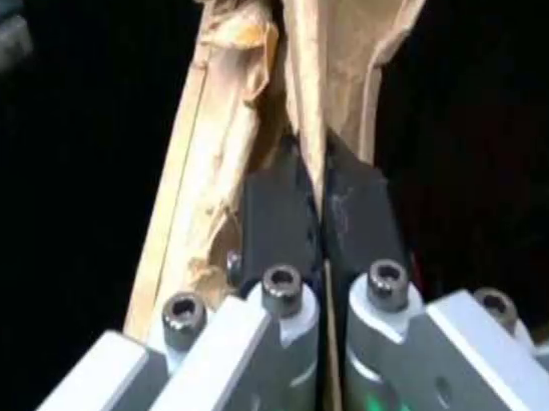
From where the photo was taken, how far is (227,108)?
0.150m

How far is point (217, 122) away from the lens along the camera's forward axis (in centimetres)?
15.0

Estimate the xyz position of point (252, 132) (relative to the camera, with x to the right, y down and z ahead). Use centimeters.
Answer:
(-0.7, -1.6, 14.4)

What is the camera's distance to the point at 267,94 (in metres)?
0.149

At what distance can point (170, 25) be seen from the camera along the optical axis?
20.7 cm

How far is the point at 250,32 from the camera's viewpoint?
0.149 m

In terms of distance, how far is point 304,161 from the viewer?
125 millimetres

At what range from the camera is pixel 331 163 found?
0.406ft

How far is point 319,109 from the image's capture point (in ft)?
0.411

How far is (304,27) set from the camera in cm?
12.5
